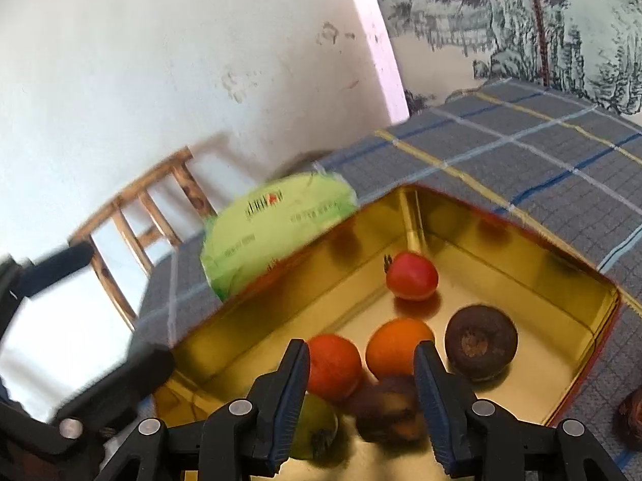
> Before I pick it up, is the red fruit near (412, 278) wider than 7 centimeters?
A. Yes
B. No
B. No
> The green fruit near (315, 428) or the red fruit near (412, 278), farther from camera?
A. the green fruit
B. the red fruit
B. the red fruit
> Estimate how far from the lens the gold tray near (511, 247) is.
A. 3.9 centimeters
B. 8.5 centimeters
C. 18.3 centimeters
C. 18.3 centimeters
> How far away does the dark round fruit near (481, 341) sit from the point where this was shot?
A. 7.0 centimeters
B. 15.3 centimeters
B. 15.3 centimeters
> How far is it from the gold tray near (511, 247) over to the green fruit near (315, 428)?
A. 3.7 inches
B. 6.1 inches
B. 6.1 inches
